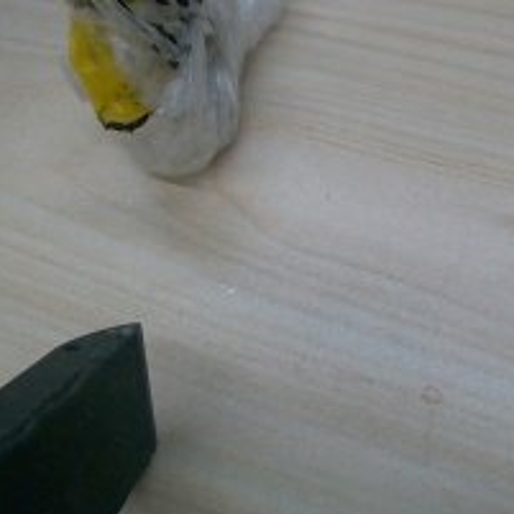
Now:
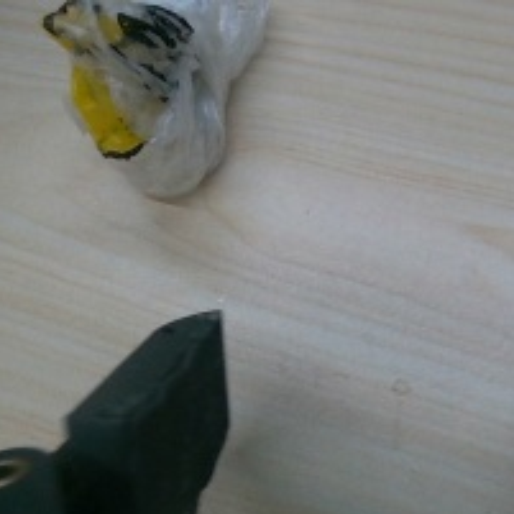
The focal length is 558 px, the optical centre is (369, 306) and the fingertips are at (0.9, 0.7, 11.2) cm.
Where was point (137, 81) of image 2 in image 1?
[144, 41]
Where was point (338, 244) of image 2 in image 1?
[362, 233]
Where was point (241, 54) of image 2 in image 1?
[258, 24]
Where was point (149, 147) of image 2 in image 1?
[155, 118]
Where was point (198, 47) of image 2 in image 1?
[212, 9]
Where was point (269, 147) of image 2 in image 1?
[287, 125]
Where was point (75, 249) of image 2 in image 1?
[70, 231]
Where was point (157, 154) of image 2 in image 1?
[164, 127]
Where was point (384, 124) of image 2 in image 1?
[413, 104]
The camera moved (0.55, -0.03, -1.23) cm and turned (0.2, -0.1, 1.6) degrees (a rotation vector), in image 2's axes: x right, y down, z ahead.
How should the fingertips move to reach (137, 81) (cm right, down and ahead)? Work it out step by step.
Same point in image 1: (144, 41)
Lens distortion: small
Corrected for the turn = (144, 41) rotated by (-0.2, 0.1, -1.6) degrees = (138, 50)
Parallax in y = 50 - 81 = -31 px
Pixels from centre = 50 - 306 = -256 px
Depth = (focal length × move down - pixels from centre × move ahead) / parallax = (558 × (-0.03) - (-256) × (-1.23)) / (-31) = (-16.74 - 314.88) / (-31) = -331.62 / (-31) = 10.7 cm
Right of the camera = (x - centre x) × depth / focal length = (137 - 369) × 10.7 / 558 = -4.4 cm
Down from the camera = (y - centre y) × depth / focal length = (81 - 306) × 10.7 / 558 = -4.3 cm
Offset = (right, down, depth) - fingertips = (-4.4, -4.3, 10.7) - (0.9, 0.7, 11.2) = (-5.3, -5.0, -0.5) cm
Is that point where the fingertips would close? no
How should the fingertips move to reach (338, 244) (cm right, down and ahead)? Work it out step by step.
Same point in image 1: (362, 233)
Lens distortion: small
Corrected for the turn = (362, 233) rotated by (-0.2, 0.1, -1.6) degrees = (361, 235)
Parallax in x = 361 - 338 = 23 px
Pixels from centre = 361 - 369 = -8 px
Depth = (focal length × move right - pixels from centre × move ahead) / parallax = (558 × 0.55 - (-8) × (-1.23)) / 23 = (306.9 - 9.84) / 23 = 297.06 / 23 = 12.9 cm
Right of the camera = (x - centre x) × depth / focal length = (338 - 369) × 12.9 / 558 = -0.7 cm
Down from the camera = (y - centre y) × depth / focal length = (244 - 306) × 12.9 / 558 = -1.4 cm
Offset = (right, down, depth) - fingertips = (-0.7, -1.4, 12.9) - (0.9, 0.7, 11.2) = (-1.6, -2.1, 1.7) cm
Is that point where the fingertips would close? no
